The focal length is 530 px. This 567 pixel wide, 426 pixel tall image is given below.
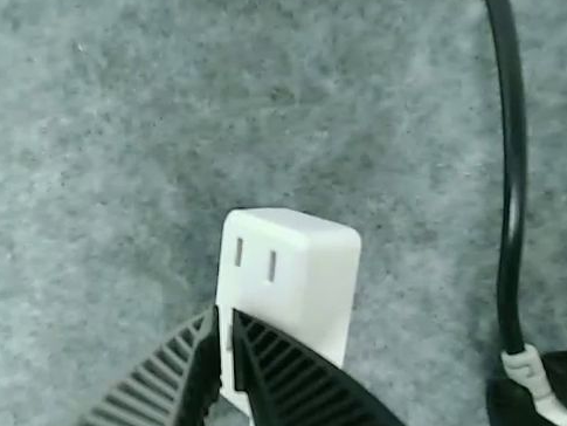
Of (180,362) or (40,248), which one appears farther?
(40,248)

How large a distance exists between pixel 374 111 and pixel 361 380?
2.94 inches

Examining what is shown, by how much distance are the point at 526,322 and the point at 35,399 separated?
138 mm

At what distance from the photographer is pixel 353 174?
0.462 ft

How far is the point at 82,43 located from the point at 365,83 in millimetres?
71

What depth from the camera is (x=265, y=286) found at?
0.114 metres

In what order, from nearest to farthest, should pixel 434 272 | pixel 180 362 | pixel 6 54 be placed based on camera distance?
pixel 180 362 → pixel 6 54 → pixel 434 272

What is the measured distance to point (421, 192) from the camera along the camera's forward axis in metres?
0.144

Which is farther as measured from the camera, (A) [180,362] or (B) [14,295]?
(B) [14,295]

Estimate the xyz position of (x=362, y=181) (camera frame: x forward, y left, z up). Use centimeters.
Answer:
(14.2, -2.1, 0.8)

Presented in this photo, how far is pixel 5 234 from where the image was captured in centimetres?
13.1

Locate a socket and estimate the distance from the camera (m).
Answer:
[294,270], 0.108 m

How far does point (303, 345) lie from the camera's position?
0.102 m

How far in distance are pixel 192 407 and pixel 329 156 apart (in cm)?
7.4

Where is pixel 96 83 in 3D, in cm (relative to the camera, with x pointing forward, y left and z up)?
(13.0, 4.6, 3.1)

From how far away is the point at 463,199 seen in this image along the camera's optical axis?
146 mm

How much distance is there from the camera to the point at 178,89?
0.434ft

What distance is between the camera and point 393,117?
0.140 m
